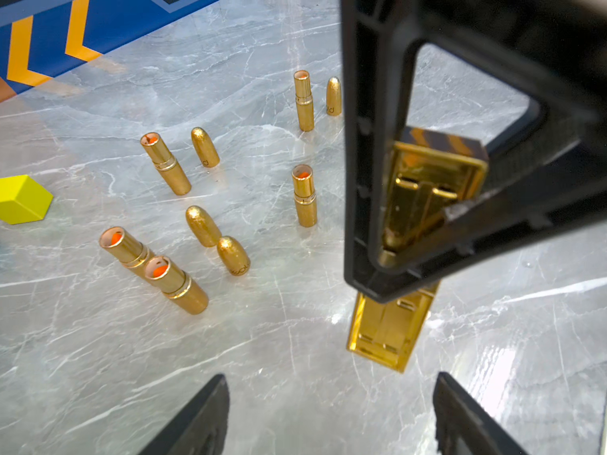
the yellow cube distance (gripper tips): 32.5 centimeters.
